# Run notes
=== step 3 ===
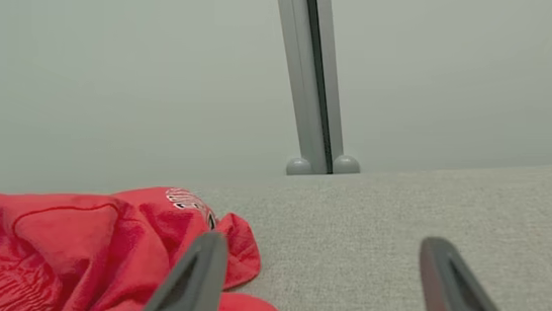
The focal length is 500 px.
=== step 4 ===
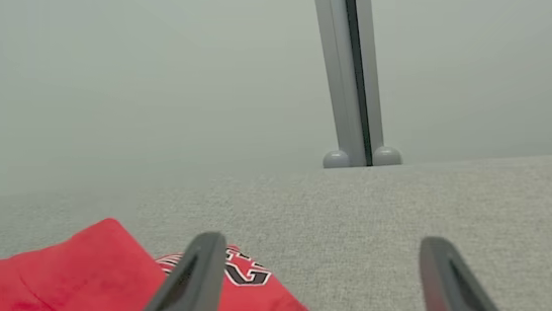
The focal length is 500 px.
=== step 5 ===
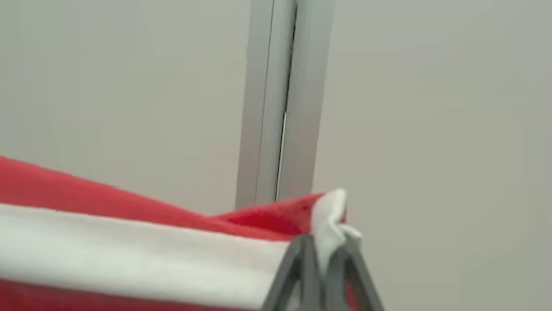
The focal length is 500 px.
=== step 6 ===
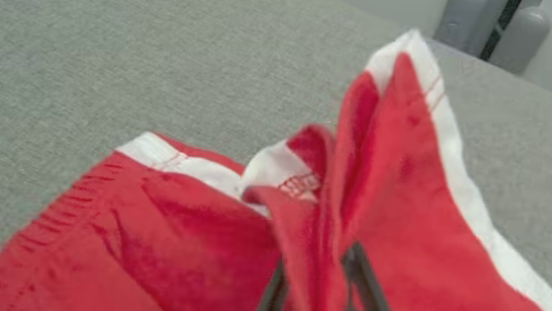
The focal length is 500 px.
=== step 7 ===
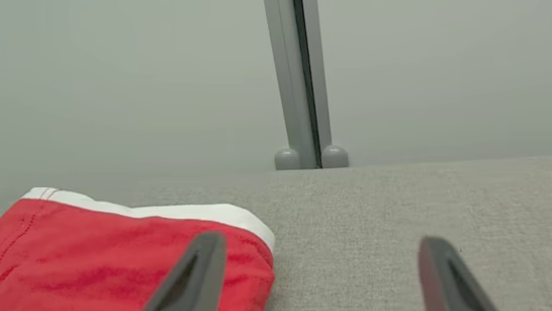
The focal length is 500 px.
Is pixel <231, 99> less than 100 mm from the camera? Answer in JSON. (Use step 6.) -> {"estimate": false}
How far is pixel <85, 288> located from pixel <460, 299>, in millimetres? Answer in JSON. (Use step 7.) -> {"estimate_mm": 223}
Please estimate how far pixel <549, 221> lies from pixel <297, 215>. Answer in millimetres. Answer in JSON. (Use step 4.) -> {"estimate_mm": 162}
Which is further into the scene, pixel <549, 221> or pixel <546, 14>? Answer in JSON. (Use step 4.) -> {"estimate": "pixel <546, 14>"}
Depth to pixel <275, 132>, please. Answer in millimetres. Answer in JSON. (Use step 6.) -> {"estimate_mm": 229}
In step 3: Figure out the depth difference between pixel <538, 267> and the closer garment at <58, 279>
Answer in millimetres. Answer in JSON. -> {"estimate_mm": 49}
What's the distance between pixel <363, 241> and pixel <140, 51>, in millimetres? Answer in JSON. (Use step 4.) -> {"estimate_mm": 522}
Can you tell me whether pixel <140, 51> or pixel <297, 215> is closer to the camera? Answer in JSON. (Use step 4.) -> {"estimate": "pixel <297, 215>"}
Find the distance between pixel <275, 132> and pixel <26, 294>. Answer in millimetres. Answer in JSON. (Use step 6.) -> {"estimate_mm": 130}
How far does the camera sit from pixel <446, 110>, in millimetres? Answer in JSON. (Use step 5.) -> {"estimate_mm": 435}
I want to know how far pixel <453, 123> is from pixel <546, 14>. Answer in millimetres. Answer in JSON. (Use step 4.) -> {"estimate_mm": 165}
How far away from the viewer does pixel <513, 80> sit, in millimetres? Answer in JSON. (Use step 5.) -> {"estimate_mm": 422}
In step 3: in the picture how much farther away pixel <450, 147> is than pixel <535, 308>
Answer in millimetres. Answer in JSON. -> {"estimate_mm": 447}
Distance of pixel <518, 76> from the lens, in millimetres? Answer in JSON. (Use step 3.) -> {"estimate_mm": 632}
